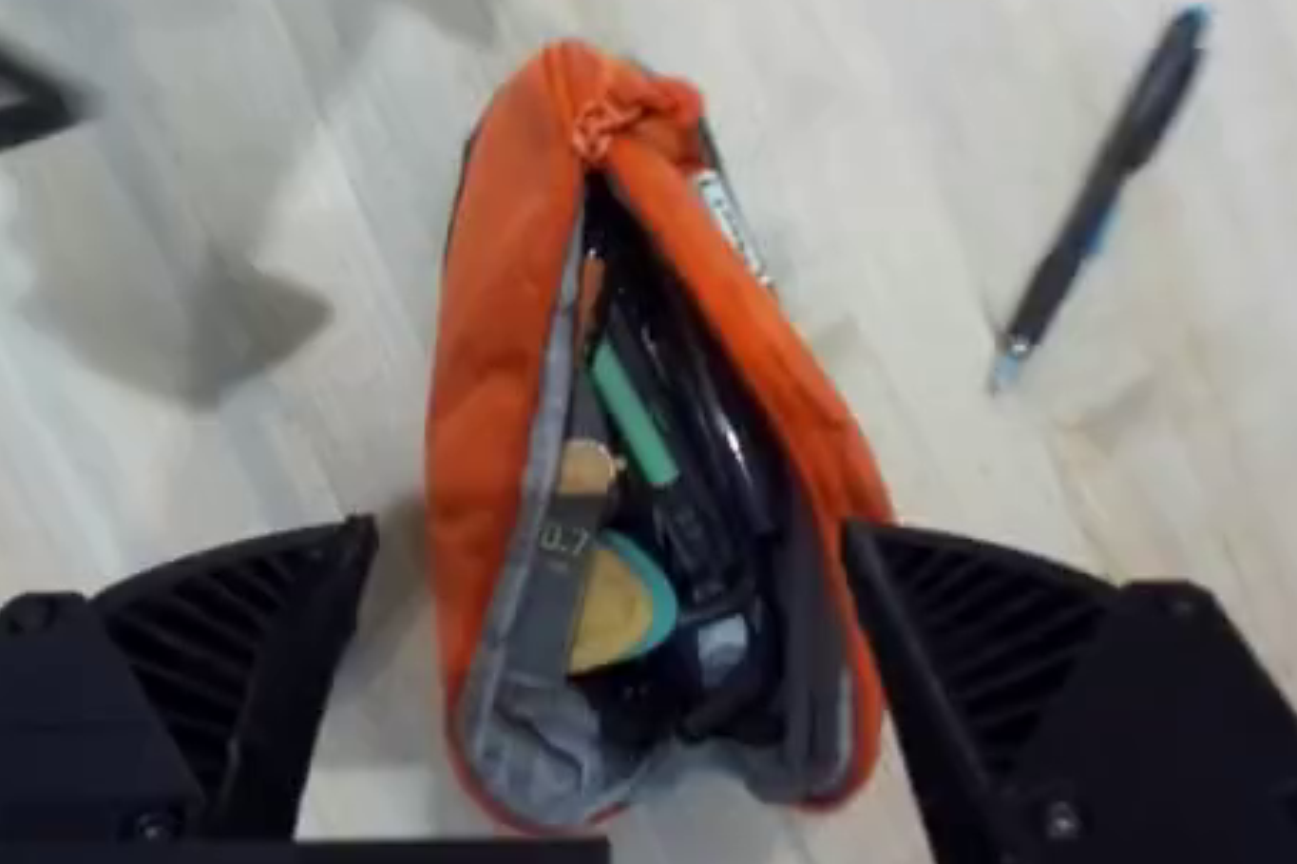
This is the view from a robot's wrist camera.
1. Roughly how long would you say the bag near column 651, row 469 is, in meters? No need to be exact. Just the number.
0.20
